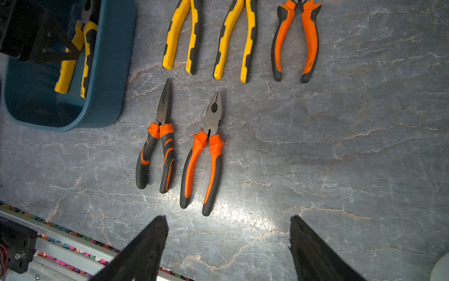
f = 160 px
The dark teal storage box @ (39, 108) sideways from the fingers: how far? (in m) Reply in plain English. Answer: The horizontal offset in the image from the tool tip to the dark teal storage box @ (39, 108) is 0.306 m left.
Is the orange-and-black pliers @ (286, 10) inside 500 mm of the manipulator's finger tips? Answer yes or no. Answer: Yes
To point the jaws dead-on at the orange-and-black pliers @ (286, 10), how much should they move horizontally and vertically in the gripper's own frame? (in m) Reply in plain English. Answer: The in-plane displacement from the gripper axis to the orange-and-black pliers @ (286, 10) amounts to 0.075 m right and 0.133 m up.
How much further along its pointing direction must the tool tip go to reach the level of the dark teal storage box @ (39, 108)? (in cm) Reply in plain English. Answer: Depth-wise, along the approach, the dark teal storage box @ (39, 108) lies in front of the fingers by 18.3 cm.
